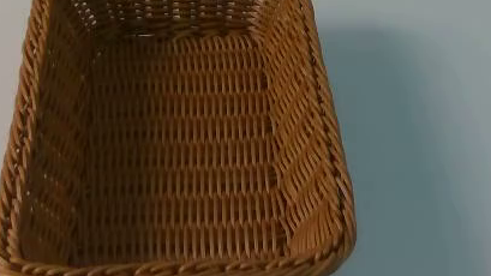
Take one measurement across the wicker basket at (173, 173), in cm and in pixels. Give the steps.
Real size ≈ 19.3 cm
Edges: (11, 131), (337, 128)
Size in pixels = √((337 - 11)² + (131 - 128)²) = 326 px
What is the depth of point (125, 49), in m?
0.575
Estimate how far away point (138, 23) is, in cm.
57.3
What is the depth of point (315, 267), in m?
0.383
